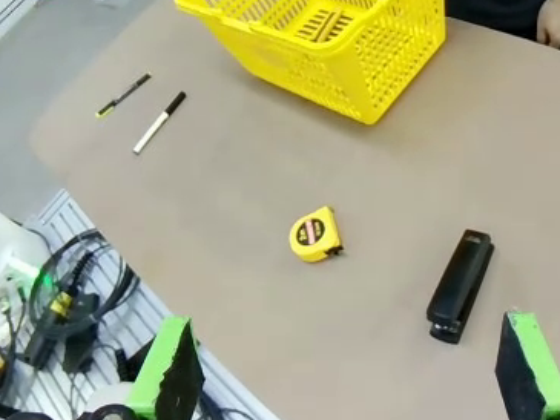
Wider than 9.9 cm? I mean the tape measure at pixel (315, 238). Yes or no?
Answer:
No
